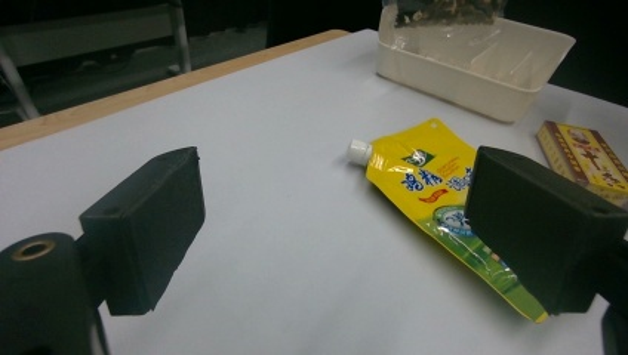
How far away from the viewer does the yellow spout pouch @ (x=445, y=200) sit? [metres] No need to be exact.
Close to 0.28 metres.
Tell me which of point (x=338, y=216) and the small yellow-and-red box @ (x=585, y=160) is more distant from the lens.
Farther: the small yellow-and-red box @ (x=585, y=160)
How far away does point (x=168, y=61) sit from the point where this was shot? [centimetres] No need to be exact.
203 centimetres or so.
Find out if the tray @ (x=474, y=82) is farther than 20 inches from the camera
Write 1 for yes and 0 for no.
0
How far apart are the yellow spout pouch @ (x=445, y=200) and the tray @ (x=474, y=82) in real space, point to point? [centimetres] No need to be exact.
Best guess: 22 centimetres.
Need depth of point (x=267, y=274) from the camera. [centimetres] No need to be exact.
Roughly 21 centimetres.
